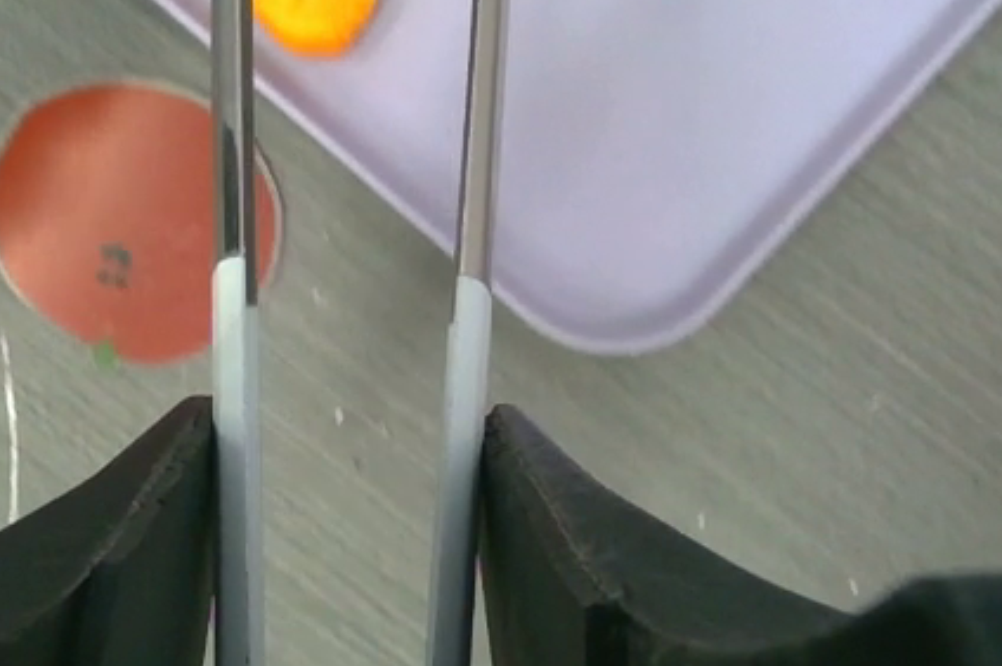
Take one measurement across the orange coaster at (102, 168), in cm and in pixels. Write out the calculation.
True size: about 7.5 cm
Edges: (101, 86), (101, 348)
Apparent size = 348 - 86 = 262 px
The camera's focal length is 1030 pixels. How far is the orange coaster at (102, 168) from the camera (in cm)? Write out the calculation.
Depth = focal length * true size / apparent size = 1030 * 7.5 / 262 = 29.5 cm
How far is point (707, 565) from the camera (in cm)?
8.7
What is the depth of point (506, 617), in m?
0.116
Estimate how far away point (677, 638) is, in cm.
6.1
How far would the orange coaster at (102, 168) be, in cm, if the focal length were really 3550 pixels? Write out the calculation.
Depth = focal length * true size / apparent size = 3550 * 7.5 / 262 = 101.6 cm
